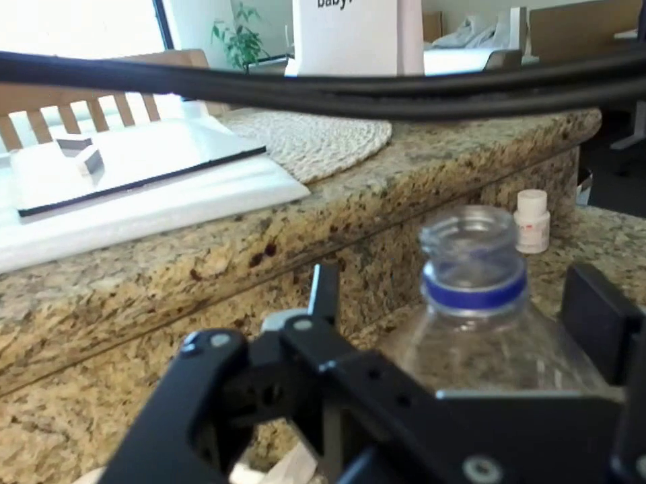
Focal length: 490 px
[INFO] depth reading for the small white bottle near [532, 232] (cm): 46.1
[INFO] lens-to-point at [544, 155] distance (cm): 46.6
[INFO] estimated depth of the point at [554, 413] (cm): 8.9
